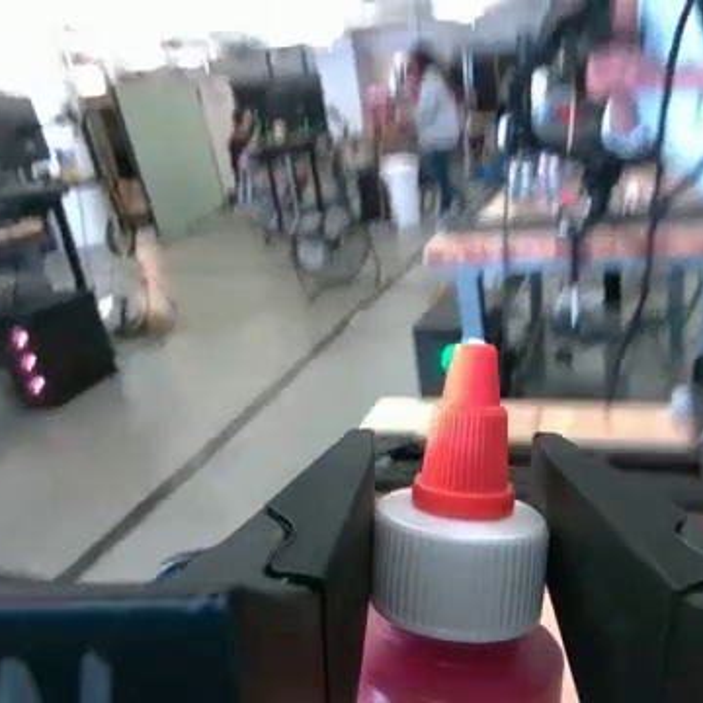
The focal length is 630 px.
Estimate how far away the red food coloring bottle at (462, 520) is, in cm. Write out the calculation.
Real size ≈ 2.4 cm
Edge pixels: (375, 520), (543, 520)
Size in the image = 543 − 375 = 168 px
Distance from the camera = focal length × real size ÷ size in the image = 630 × 2.4 ÷ 168 = 9.0 cm
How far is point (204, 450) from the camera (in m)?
2.580
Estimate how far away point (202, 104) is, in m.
5.223
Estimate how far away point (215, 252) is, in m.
5.365
